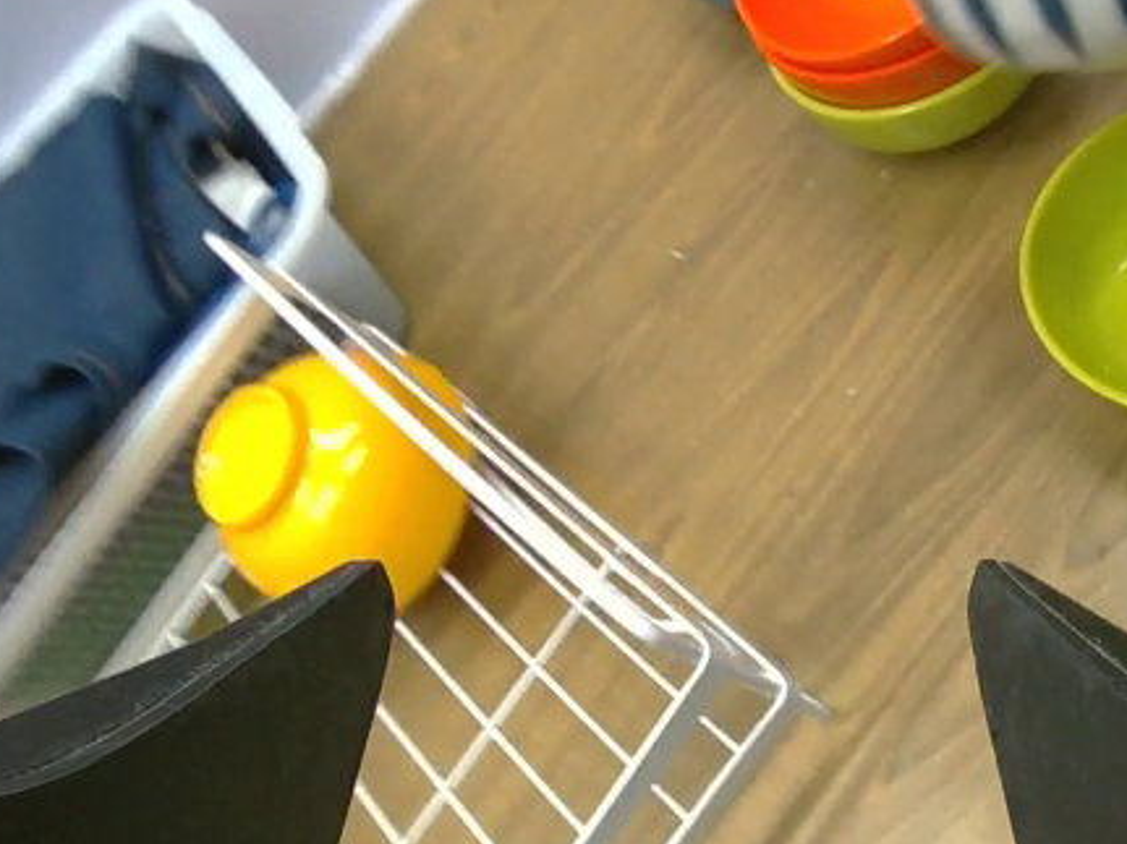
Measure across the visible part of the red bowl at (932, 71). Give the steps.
True size ≈ 6.0 cm
Edges: (801, 87), (975, 70)
Size in pixels = sqrt((975 - 801)^2 + (87 - 70)^2) = 175 px
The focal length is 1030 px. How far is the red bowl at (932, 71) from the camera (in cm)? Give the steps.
Depth = focal length * true size / size in pixels = 1030 * 6.0 / 175 = 35.3 cm
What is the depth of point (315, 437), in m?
0.36
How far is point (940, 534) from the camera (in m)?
0.36
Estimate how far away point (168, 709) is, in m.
0.09
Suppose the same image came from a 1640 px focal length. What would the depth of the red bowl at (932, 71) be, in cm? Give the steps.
Depth = focal length * true size / size in pixels = 1640 * 6.0 / 175 = 56.2 cm
